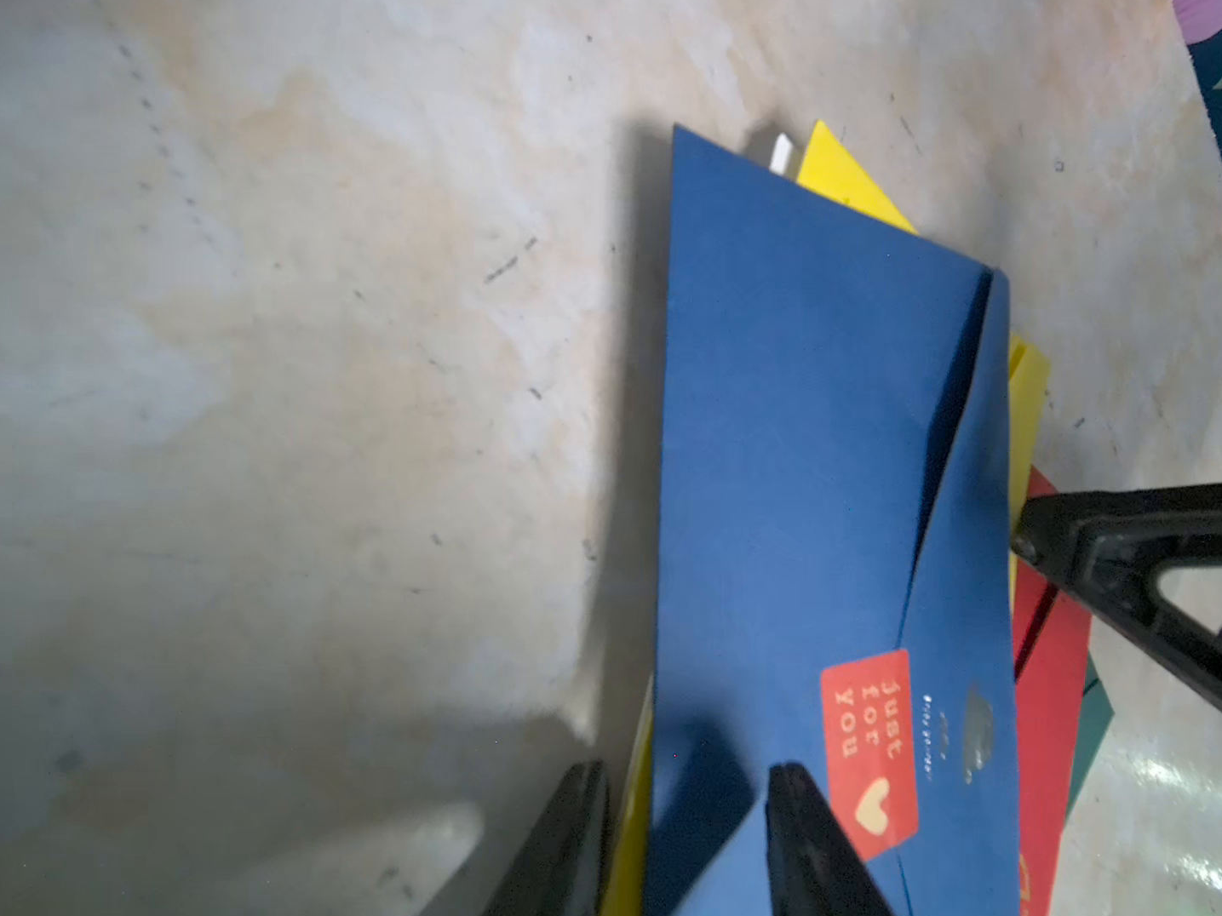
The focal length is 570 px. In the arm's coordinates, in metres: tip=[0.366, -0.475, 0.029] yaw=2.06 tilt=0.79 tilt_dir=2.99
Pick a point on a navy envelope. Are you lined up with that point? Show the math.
Navy envelope: pixel (787, 450)
Spot straight below the gripper: (696, 791)
Error right in the image ≈ 0.015 m
Error up in the image ≈ 0.054 m
Image right, in the arm's axes = (cos(yaw), sin(yaw)) = (cos(2.06), sin(2.06)) = (-0.470, 0.883)
Image up, in the arm's axes = (-sin(yaw), cos(yaw)) = (-0.883, -0.470)
Move = error right × image right + error up × image up = 0.015 × (-0.470, 0.883) + 0.054 × (-0.883, -0.470) = (-0.055, -0.012) m
Target = tip + move = (0.366, -0.475) + (-0.055, -0.012) = (0.311, -0.487) m
Length of the move = √((-0.055)² + (-0.012)²) = 0.056 m
Lined up (within 0.02 m)? 0.056 ≥ 0.02, so no
